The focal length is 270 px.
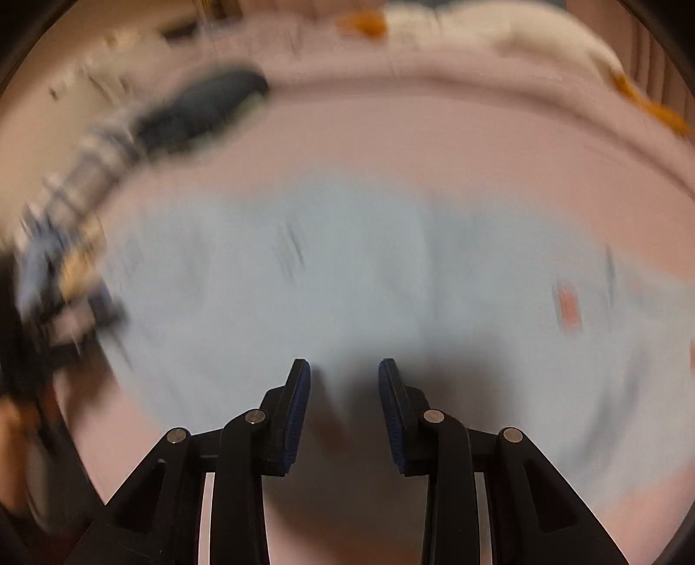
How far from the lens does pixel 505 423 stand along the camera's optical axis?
0.304 ft

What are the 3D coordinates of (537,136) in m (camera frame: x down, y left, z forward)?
(-0.170, -0.200, 0.191)

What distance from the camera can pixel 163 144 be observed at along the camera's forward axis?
377 millimetres

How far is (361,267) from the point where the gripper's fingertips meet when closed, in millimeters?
54

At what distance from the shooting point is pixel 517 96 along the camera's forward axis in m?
0.258

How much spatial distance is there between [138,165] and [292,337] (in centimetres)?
61.5

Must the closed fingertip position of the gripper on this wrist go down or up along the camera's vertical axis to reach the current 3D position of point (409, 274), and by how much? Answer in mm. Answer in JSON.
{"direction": "up", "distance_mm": 49}

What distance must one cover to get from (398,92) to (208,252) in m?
0.333

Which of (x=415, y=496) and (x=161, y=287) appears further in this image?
(x=161, y=287)

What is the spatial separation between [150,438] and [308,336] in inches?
4.47

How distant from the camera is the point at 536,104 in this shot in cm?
24.0

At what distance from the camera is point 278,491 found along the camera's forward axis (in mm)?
93

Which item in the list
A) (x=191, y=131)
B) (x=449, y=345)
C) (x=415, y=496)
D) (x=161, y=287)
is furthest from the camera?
(x=191, y=131)

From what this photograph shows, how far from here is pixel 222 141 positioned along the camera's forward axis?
0.309 m

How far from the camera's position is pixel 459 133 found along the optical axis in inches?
7.97

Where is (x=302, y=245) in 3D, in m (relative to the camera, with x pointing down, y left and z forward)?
(-0.031, 0.026, 0.155)

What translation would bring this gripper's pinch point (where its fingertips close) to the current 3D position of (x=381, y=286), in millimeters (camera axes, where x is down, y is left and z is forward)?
(-42, -16, 4)

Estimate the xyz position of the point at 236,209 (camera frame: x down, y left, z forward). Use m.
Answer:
(-0.070, 0.087, 0.191)

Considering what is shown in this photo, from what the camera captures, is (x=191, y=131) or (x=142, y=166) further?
(x=142, y=166)

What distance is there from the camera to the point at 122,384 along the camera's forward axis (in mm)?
129

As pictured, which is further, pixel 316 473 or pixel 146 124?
pixel 146 124

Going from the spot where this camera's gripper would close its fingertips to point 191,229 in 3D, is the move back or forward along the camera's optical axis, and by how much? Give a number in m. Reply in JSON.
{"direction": "forward", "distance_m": 0.065}

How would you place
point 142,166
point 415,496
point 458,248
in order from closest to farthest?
point 415,496
point 458,248
point 142,166

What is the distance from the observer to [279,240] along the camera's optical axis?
0.161m

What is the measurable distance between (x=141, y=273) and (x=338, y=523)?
0.231m

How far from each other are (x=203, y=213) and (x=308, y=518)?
23.1cm

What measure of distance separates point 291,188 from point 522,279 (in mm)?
168
